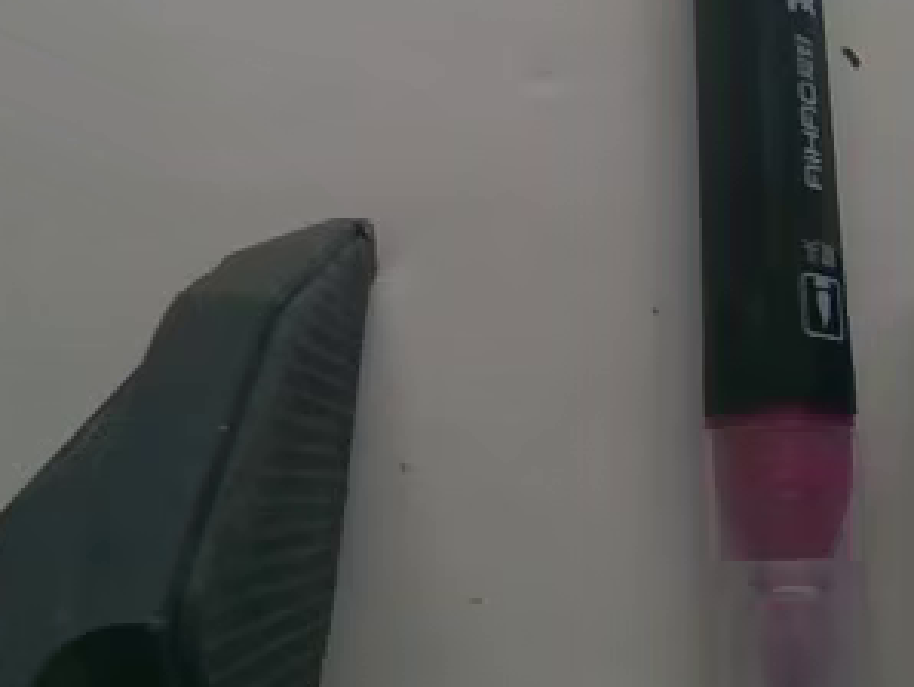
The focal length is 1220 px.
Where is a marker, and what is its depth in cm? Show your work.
Position in the image: (765, 50)
Opposite edges: (698, 170), (836, 166)
Span in the image = √((836 - 698)² + (170 - 166)²) = 138 px
Actual span ≈ 1.2 cm
Depth = focal length · actual span / span in the image = 1220 · 1.2 / 138 = 10.6 cm
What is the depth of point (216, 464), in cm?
6.5
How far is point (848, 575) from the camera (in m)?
0.096
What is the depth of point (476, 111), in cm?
11.3
